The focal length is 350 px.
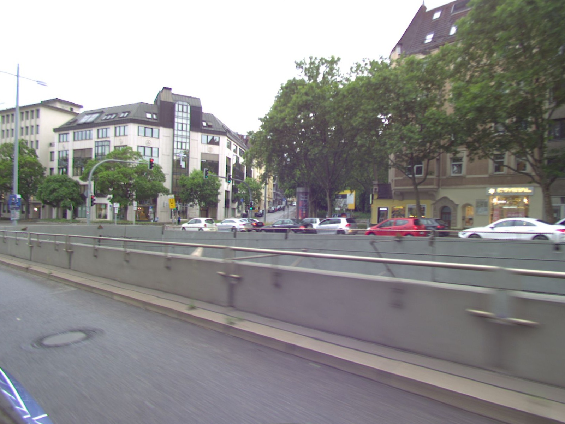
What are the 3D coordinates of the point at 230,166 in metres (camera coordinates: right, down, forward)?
(-11.29, -9.74, 77.52)

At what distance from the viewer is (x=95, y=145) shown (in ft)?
224

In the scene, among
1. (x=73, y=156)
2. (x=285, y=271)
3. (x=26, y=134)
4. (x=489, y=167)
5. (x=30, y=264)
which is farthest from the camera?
(x=26, y=134)

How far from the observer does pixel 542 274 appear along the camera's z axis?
9.99m

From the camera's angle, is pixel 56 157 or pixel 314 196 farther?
pixel 56 157

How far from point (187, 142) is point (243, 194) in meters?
16.7

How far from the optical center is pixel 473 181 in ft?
104

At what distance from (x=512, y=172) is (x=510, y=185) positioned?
111 cm

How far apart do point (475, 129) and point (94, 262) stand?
2343 centimetres

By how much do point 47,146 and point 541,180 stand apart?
291 ft

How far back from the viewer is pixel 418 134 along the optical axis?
2377cm

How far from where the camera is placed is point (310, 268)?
15169mm

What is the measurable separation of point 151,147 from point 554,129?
199 feet

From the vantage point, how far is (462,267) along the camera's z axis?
11.4 meters

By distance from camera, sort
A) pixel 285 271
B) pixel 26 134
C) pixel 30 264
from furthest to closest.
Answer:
pixel 26 134
pixel 285 271
pixel 30 264

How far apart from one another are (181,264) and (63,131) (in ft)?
225

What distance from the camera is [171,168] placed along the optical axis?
224ft

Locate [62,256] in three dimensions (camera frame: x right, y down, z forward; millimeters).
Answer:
(-5973, 1181, 9719)

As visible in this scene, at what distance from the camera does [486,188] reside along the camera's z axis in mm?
30826

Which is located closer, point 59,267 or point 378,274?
point 59,267

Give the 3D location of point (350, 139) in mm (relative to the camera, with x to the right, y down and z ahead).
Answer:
(5770, -5932, 29562)

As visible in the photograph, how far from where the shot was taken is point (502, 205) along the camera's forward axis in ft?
104

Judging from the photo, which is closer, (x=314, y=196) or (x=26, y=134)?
(x=314, y=196)
